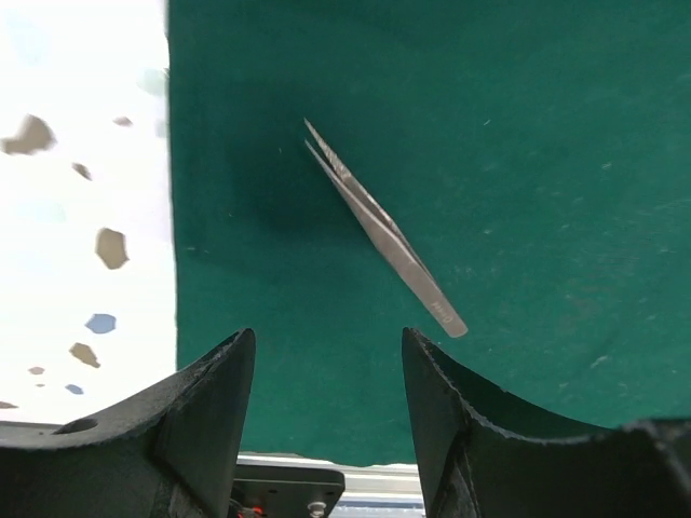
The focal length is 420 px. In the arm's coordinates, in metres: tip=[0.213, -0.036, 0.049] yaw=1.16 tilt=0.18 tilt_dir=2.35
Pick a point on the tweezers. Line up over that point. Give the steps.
Tweezers: at (378, 223)
Going straight down, the gripper lands at: (326, 266)
Error right in the image ~ 0.021 m
Error up in the image ~ 0.020 m
Image right, in the arm's axes = (cos(yaw), sin(yaw)) = (cos(1.16), sin(1.16)) = (0.399, 0.917)
Image up, in the arm's axes = (-sin(yaw), cos(yaw)) = (-0.917, 0.399)
Move = error right * image right + error up * image up = 0.021 * (0.399, 0.917) + 0.020 * (-0.917, 0.399) = (-0.010, 0.027) m
New position = tip + move = (0.213, -0.036) + (-0.010, 0.027) = (0.203, -0.009) m
Distance to move = sqrt((-0.010)**2 + 0.027**2) = 0.029 m
Lined up already (within 0.02 m)? 0.029 >= 0.02, so no
